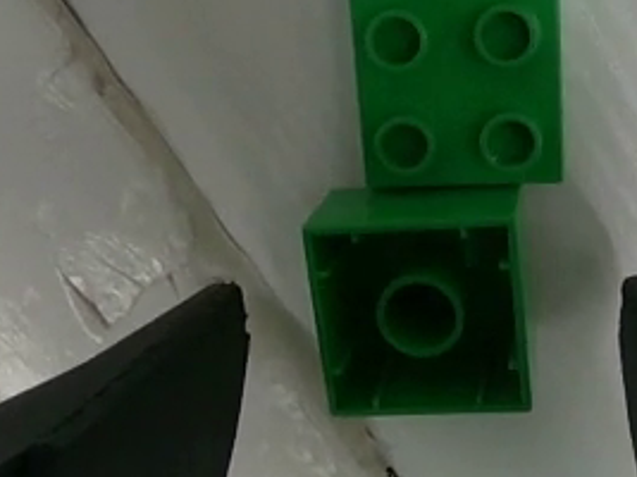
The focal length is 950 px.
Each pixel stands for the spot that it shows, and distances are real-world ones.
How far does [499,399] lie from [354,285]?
0.092ft

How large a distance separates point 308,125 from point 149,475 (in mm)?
67

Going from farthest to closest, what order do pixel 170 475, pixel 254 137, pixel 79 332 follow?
pixel 79 332, pixel 254 137, pixel 170 475

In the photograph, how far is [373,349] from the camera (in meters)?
0.150

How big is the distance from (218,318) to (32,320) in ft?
0.191

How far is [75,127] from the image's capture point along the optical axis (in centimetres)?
16.7

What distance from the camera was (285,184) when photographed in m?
0.162

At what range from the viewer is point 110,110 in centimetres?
16.4

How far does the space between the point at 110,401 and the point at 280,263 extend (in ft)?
0.226

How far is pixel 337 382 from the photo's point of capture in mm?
148

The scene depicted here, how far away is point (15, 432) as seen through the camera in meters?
0.094

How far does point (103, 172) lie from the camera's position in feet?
0.552

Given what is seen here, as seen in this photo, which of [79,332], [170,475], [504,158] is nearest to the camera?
[170,475]

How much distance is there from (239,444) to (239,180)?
0.051m

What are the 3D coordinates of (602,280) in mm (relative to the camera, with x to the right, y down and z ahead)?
(47, 7, 153)

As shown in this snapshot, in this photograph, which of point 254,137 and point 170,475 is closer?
point 170,475

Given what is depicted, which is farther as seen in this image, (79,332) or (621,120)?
(79,332)

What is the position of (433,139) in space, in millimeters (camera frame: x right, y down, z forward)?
(17, -15, 140)

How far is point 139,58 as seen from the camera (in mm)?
160

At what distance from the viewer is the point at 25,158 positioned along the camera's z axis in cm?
17.1

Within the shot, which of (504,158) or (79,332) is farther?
(79,332)

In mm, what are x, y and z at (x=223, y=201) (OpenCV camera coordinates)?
(-16, -7, 166)

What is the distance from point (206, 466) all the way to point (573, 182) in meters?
0.070
